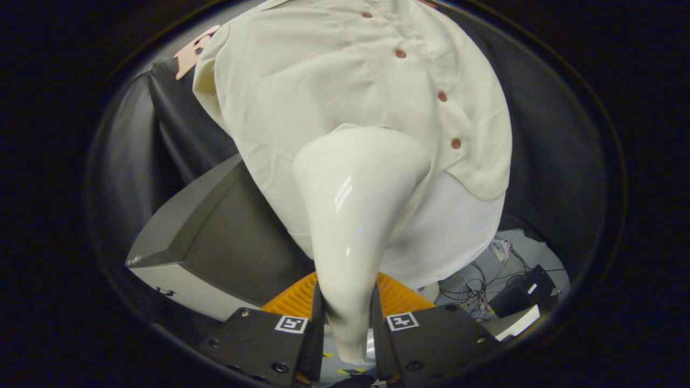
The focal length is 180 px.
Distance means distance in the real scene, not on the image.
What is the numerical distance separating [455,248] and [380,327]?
0.268 m

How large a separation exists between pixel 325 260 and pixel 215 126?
21.36 inches

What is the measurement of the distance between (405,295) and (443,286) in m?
1.015

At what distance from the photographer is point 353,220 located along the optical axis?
10.2 cm

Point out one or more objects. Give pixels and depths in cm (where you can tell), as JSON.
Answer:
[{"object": "grey boxy cabinet", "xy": [215, 237]}, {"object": "white underlayer", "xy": [458, 231], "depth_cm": 24.1}, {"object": "glossy white garment steamer", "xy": [356, 205]}, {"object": "cream button-up shirt", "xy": [323, 81]}, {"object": "black box", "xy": [520, 293]}]

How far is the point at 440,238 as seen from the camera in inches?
9.41

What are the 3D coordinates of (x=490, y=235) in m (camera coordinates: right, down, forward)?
(0.297, 0.084, 0.276)

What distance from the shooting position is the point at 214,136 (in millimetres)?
381

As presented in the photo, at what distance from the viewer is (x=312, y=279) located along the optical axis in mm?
123

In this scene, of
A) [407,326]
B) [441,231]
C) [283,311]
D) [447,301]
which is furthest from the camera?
[447,301]

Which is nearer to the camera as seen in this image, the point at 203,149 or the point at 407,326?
the point at 407,326

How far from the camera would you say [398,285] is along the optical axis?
0.108 m

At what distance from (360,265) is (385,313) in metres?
0.038

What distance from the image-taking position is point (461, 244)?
0.868 feet

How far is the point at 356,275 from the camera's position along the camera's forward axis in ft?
0.328

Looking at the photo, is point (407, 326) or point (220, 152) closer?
point (407, 326)

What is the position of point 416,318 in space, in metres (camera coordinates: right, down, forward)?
(0.032, 0.063, 0.060)

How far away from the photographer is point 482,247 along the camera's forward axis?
29.2 centimetres
